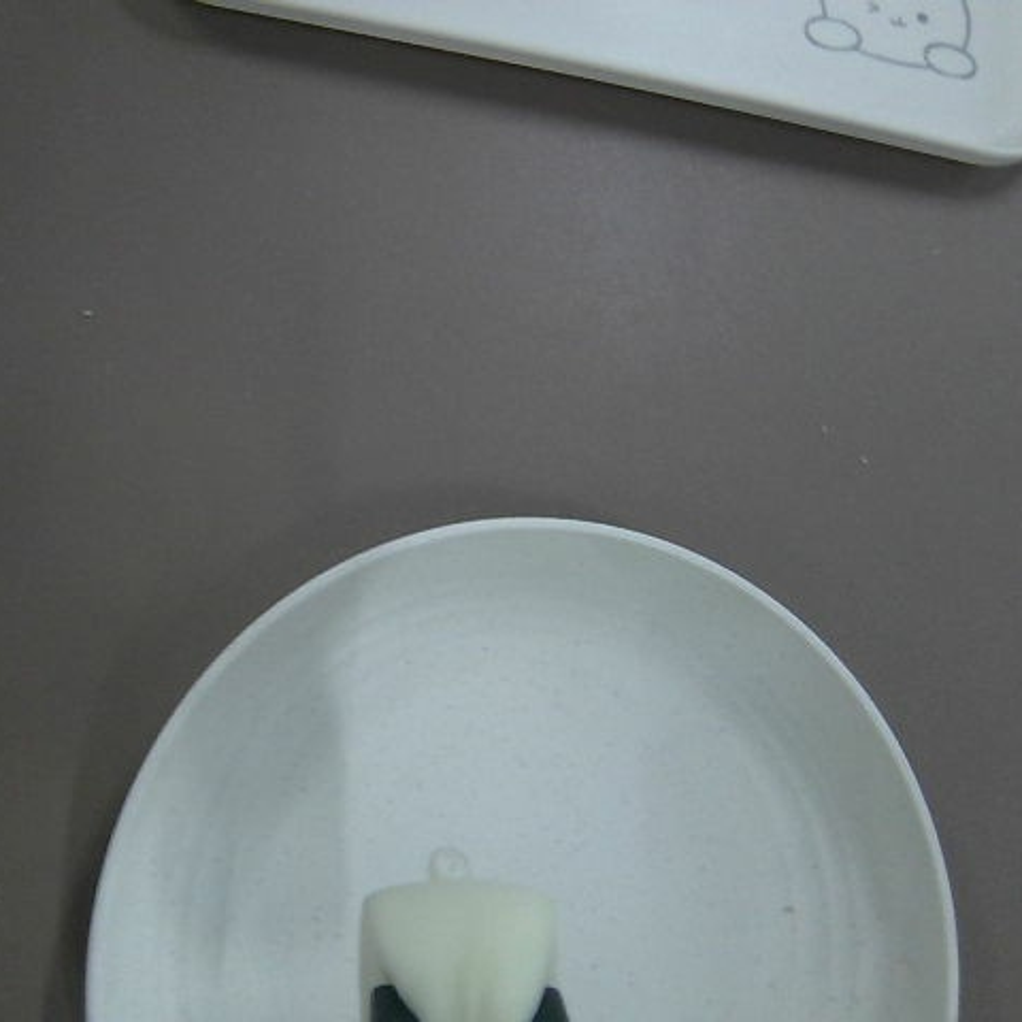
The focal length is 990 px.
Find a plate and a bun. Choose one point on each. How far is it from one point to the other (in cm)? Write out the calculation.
Plate: pixel (671, 722), depth ≈ 25.1 cm
Bun: pixel (458, 954), depth ≈ 13.4 cm
Offset across the image ≈ 6.2 cm
Depth offset = 25.1 - 13.4 = 11.7 cm
Total distance = sqrt(offset across the image^2 + depth offset^2) = sqrt(6.2^2 + 11.7^2) = 13.2 cm
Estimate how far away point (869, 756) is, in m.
0.242
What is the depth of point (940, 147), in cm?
29.9
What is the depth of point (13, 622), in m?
0.245
